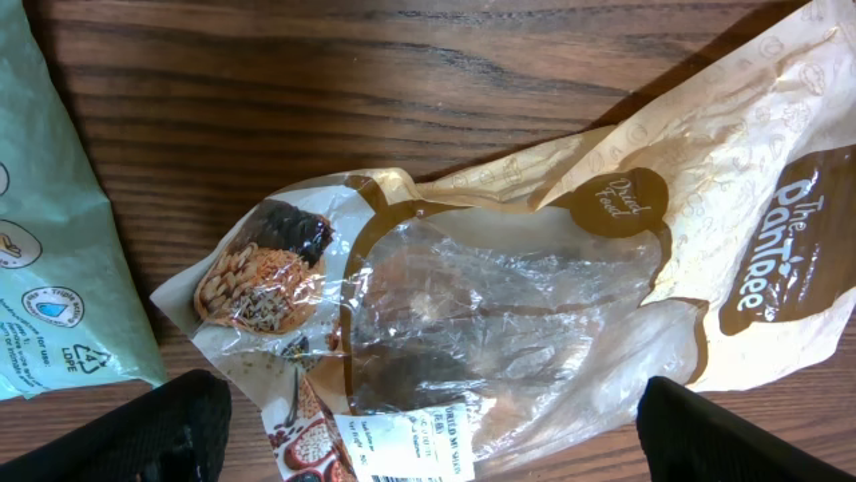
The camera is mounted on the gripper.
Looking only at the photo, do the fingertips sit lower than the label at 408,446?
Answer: No.
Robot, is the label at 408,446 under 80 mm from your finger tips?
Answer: Yes.
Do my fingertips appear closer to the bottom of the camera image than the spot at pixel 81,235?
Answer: Yes.
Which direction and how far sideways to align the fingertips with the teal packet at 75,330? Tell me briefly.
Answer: About 90 mm to the left.
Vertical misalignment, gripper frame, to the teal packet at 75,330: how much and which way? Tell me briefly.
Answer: 4 mm up in the tool frame.
